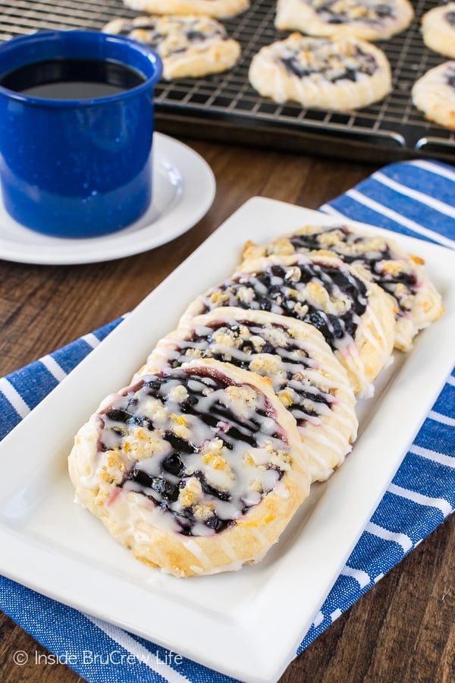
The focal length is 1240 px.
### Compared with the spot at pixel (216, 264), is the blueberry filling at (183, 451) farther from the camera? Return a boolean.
false

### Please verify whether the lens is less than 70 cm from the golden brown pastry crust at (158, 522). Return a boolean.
true

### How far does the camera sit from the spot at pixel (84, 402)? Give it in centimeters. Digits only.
53.7

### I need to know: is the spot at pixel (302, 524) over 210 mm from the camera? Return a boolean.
true

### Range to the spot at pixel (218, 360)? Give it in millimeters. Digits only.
527

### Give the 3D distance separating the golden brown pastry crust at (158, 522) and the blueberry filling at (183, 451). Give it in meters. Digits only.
0.031

